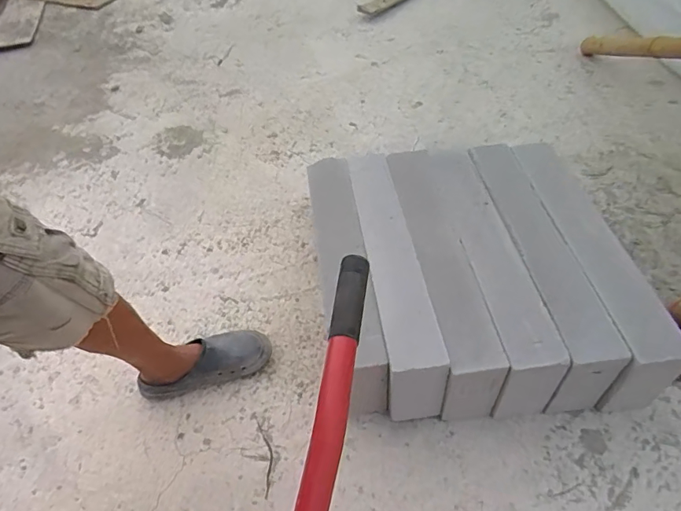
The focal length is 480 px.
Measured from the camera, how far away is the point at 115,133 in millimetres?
1636

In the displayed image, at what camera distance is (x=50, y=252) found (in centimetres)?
56.3

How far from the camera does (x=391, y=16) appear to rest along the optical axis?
215.2 centimetres

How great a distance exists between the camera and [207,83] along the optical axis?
1804 mm

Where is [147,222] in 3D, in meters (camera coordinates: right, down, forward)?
(-0.545, -0.092, 1.343)

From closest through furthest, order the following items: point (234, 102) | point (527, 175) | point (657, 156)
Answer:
point (527, 175) < point (657, 156) < point (234, 102)

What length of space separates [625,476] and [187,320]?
94.2 cm

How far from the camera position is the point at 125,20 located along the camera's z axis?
2.16 metres

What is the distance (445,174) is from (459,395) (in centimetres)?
48.6

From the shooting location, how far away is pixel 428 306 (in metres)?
0.87

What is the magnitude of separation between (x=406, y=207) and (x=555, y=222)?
12.12 inches

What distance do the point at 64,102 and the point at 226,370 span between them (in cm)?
139.2

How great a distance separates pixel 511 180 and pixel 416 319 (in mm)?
448

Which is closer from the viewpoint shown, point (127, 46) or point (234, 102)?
point (234, 102)

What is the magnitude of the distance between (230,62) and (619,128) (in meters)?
1.42

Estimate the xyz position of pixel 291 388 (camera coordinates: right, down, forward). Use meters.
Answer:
(-0.104, 0.281, 1.002)

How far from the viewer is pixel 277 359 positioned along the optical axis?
105.1 centimetres

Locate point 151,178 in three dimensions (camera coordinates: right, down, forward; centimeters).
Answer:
(-58.2, -23.6, 146.5)

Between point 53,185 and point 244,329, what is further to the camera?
point 53,185

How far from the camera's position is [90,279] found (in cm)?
61.2

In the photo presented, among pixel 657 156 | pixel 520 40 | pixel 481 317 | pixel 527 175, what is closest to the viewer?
pixel 481 317

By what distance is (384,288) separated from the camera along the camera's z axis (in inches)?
35.61

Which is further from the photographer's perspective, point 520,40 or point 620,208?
point 520,40
